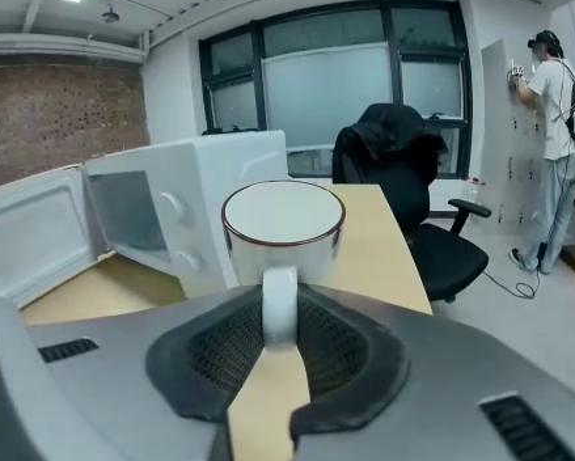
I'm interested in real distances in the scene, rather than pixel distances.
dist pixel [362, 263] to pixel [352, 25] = 10 feet
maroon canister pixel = not in view
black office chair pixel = [404, 170]
